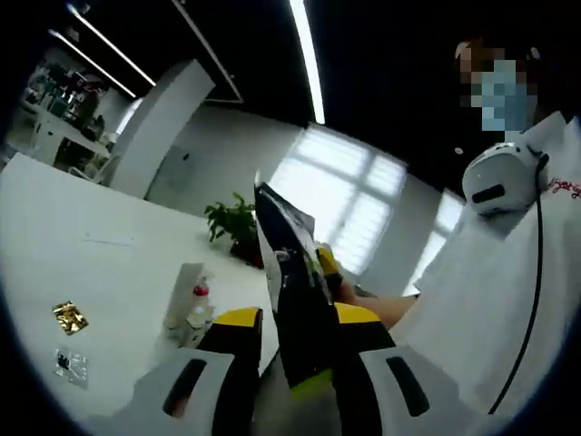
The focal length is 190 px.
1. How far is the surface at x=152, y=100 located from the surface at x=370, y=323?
~129.7in
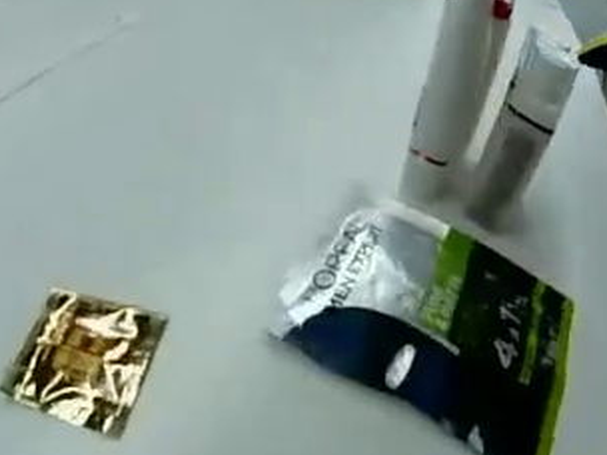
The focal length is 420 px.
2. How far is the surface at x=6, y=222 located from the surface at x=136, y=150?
~4.0in
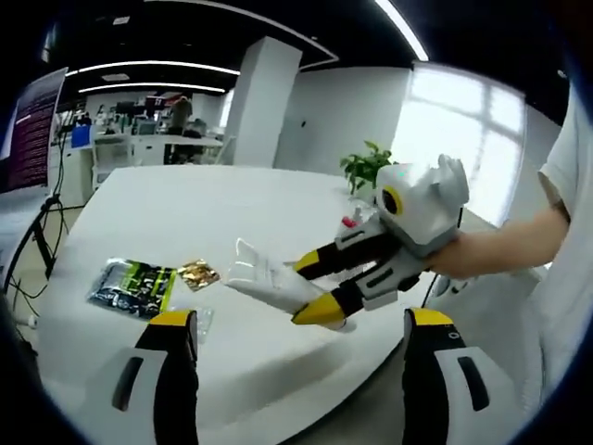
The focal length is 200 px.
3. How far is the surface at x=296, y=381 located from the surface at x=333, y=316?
~4.9in
